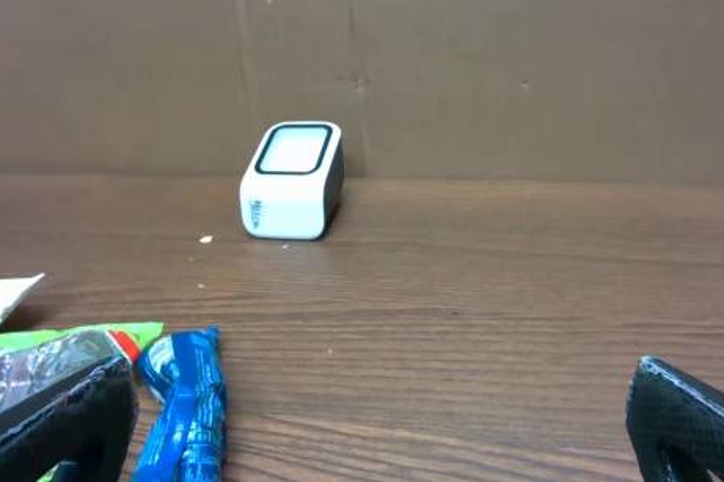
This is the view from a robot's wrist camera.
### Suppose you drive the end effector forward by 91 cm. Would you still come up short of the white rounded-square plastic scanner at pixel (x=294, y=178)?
No

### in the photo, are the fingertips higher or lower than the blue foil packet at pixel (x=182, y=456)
Higher

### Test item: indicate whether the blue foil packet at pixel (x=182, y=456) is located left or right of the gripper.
Left

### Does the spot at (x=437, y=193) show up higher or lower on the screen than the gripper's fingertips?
Higher

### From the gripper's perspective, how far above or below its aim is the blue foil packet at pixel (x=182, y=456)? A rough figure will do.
Down by 15 cm

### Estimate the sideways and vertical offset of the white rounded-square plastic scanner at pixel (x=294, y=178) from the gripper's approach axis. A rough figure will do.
Left by 9 cm / down by 13 cm

